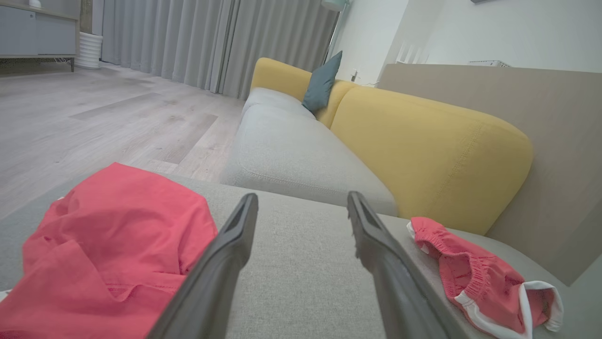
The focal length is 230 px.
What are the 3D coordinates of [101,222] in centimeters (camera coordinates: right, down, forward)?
(-19.0, 4.1, 21.4)

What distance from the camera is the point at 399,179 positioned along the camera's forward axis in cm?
84.6

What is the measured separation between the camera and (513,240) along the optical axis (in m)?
0.725

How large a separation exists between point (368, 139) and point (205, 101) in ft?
7.314

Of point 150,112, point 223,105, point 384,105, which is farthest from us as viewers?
point 223,105

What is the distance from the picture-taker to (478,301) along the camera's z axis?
0.280 metres

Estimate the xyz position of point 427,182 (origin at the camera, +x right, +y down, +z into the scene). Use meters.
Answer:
(0.404, 0.009, 0.730)

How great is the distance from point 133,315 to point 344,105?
156.1cm

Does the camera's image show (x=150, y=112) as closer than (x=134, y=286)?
No

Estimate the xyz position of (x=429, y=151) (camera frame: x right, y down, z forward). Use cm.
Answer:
(41.9, -9.4, 74.5)

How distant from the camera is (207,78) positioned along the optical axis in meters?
3.300

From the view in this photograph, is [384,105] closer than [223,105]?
Yes

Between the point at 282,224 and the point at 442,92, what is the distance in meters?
1.223

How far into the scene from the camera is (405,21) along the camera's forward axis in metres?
1.655

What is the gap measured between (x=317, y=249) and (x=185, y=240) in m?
0.184

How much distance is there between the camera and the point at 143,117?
164.7 centimetres

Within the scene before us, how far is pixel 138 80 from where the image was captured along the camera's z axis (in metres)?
2.623

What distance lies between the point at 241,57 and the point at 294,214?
11.488 ft

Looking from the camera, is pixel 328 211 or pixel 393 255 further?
pixel 328 211

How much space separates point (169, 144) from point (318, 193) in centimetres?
113.2

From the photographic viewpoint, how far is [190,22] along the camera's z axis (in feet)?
9.808

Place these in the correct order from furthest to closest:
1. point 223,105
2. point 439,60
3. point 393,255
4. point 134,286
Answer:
point 223,105, point 439,60, point 134,286, point 393,255

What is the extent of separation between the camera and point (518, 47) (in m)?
1.078
